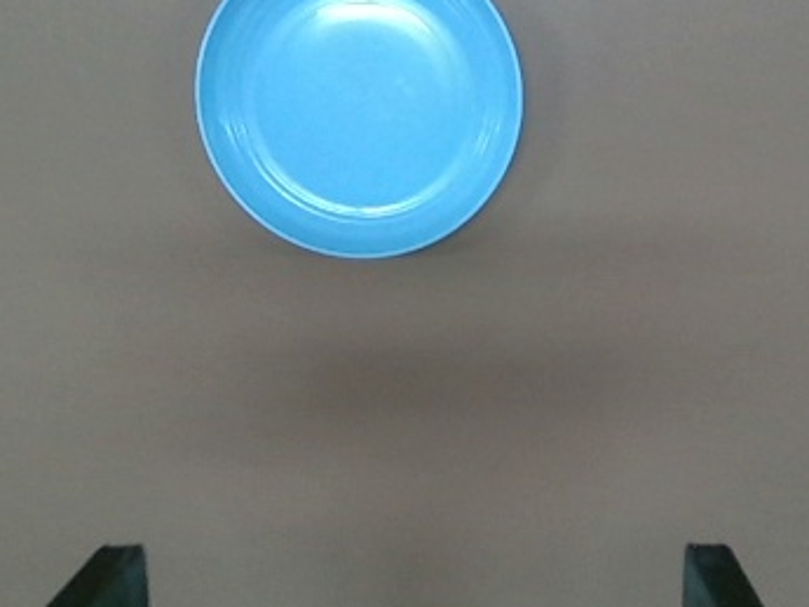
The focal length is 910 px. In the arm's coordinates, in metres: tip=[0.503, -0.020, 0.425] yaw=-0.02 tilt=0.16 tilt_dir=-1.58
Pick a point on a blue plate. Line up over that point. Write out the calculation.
Blue plate: at (357, 59)
Where the gripper would land: (457, 154)
Offset right in the image ≈ -0.060 m
Offset up in the image ≈ 0.061 m
Image right, in the arm's axes = (cos(yaw), sin(yaw)) = (cos(-0.02), sin(-0.02)) = (1.000, -0.020)
Image up, in the arm's axes = (-sin(yaw), cos(yaw)) = (0.020, 1.000)
Move = offset right × image right + offset up × image up = -0.060 × (1.000, -0.020) + 0.061 × (0.020, 1.000) = (-0.059, 0.062) m
New position = tip + move = (0.503, -0.020) + (-0.059, 0.062) = (0.444, 0.042) m
Length of the move = √((-0.059)² + 0.062²) = 0.086 m
Lined up before the move (within 0.02 m)? 0.086 ≥ 0.02, so no
